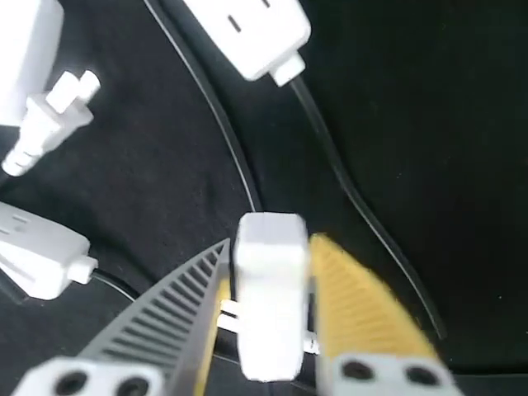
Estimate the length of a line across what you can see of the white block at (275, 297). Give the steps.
Real size ≈ 2.2 cm
Endpoints: (237, 297), (306, 297)
Size in pixels = 306 − 237 = 69 px
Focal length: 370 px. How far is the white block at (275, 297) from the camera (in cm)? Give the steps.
Depth = focal length × real size / size in pixels = 370 × 2.2 / 69 = 11.8 cm
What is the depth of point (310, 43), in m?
0.141
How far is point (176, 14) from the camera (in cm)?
14.1
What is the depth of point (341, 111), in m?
0.148
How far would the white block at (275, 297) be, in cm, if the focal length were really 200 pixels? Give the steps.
Depth = focal length × real size / size in pixels = 200 × 2.2 / 69 = 6.4 cm
